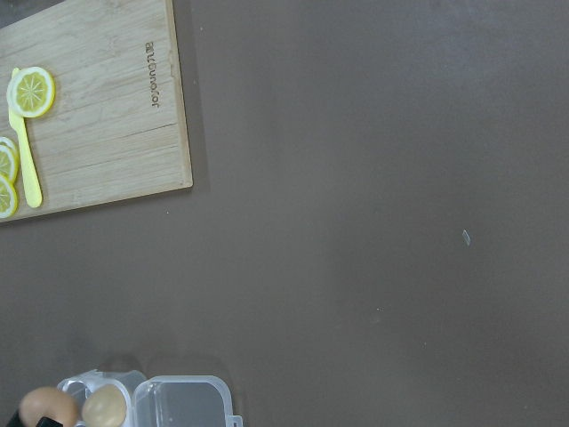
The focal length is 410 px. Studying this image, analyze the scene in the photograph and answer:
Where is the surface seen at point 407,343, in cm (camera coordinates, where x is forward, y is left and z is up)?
(35.2, -10.5, -11.3)

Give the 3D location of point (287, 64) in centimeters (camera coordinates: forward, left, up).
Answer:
(39.3, -0.2, 14.1)

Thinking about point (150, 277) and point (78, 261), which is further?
point (78, 261)

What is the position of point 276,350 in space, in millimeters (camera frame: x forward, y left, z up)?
(395, 8, -133)

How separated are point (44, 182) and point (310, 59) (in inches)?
13.31

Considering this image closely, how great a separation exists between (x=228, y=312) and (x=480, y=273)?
235 mm

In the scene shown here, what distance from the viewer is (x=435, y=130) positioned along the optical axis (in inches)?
13.62

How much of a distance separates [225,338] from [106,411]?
0.13 metres

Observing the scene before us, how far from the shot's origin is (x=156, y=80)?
0.42m

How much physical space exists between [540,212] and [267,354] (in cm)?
26.8

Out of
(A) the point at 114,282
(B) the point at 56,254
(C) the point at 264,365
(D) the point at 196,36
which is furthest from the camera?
(B) the point at 56,254

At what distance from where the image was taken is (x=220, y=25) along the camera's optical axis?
1.375 feet

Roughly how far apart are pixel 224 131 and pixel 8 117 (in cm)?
29.5

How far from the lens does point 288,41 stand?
0.39 metres

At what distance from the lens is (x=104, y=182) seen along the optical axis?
0.45 m

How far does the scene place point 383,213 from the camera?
0.36 m

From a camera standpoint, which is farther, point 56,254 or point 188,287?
point 56,254

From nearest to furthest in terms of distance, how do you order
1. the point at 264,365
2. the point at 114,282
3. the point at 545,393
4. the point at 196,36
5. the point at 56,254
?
the point at 545,393 → the point at 264,365 → the point at 196,36 → the point at 114,282 → the point at 56,254

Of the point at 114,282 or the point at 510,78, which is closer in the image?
the point at 510,78

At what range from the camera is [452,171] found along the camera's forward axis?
341mm

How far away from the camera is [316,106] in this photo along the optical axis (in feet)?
1.26

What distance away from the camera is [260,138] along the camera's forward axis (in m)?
0.40
